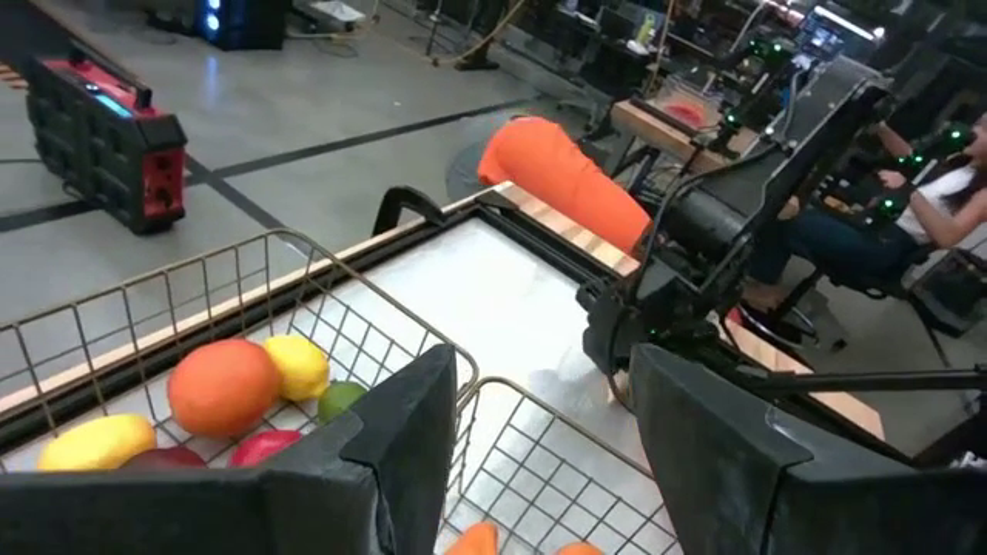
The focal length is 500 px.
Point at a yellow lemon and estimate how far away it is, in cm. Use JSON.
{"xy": [296, 355], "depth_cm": 43.8}
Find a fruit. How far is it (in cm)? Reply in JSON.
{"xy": [104, 441], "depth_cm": 32.2}
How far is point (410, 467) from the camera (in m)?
0.070
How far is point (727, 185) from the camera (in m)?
0.444
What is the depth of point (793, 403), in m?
0.726
